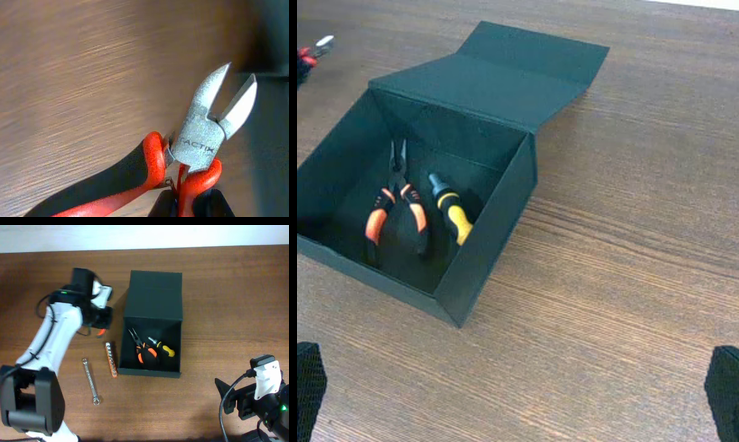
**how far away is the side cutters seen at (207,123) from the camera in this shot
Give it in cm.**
7.5 cm

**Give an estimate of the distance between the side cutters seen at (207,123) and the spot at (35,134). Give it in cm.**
15.3 cm

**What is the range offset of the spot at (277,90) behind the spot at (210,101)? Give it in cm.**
11.4 cm

